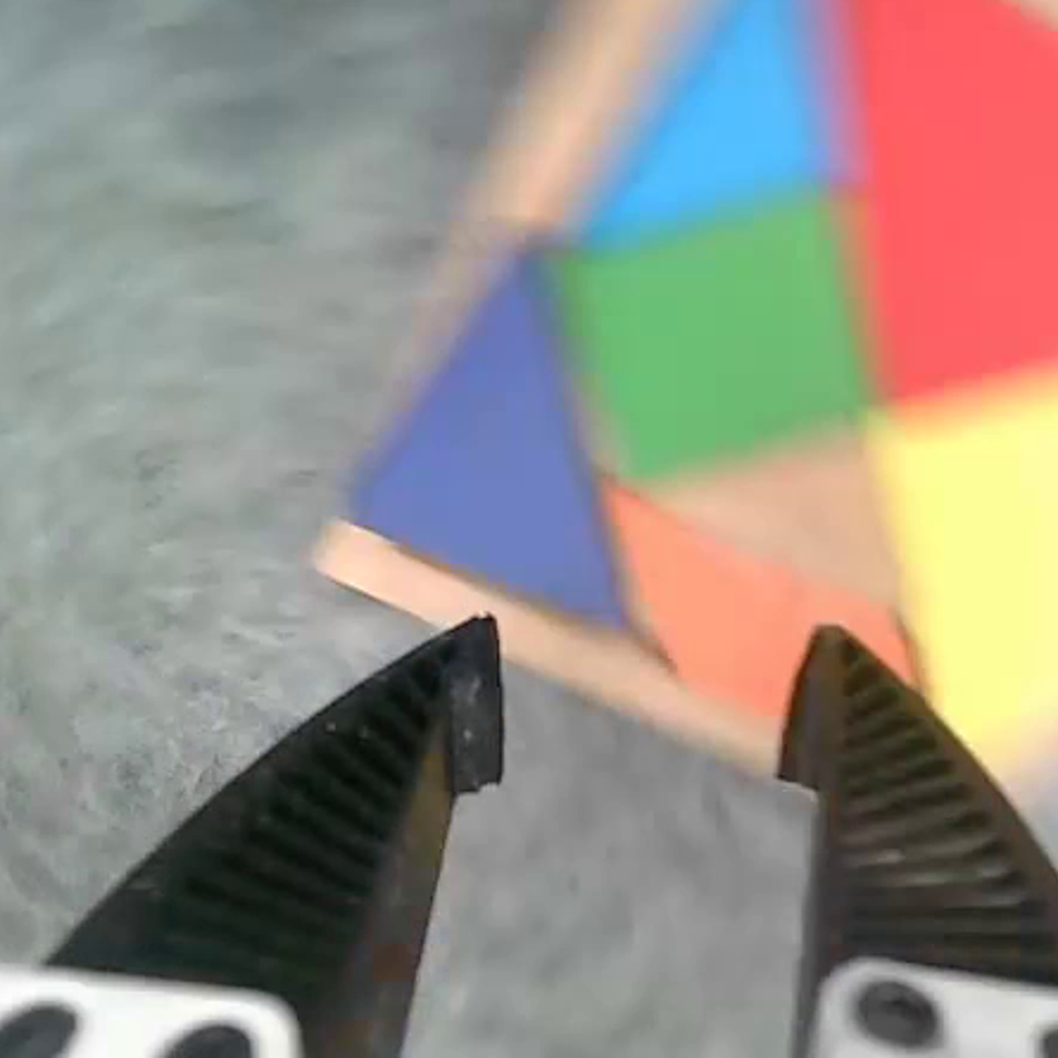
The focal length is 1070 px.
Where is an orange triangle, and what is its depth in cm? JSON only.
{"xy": [731, 616], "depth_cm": 16.4}
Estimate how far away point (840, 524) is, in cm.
15.5
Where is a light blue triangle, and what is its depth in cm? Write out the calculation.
Location: (740, 131)
Opposite edges: (675, 72), (840, 175)
Size in the image = √((840 - 675)² + (175 - 72)²) = 195 px
Actual size ≈ 2.3 cm
Depth = focal length × actual size / size in the image = 1070 × 2.3 / 195 = 12.6 cm
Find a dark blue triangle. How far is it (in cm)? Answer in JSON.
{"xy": [481, 481], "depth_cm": 15.8}
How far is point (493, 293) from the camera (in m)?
0.145
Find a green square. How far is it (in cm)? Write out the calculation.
Location: (714, 345)
Opposite edges: (579, 372), (849, 308)
Size in the image = √((849 - 579)² + (372 - 308)²) = 277 px
Actual size ≈ 3.7 cm
Depth = focal length × actual size / size in the image = 1070 × 3.7 / 277 = 14.3 cm
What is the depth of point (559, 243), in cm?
14.0
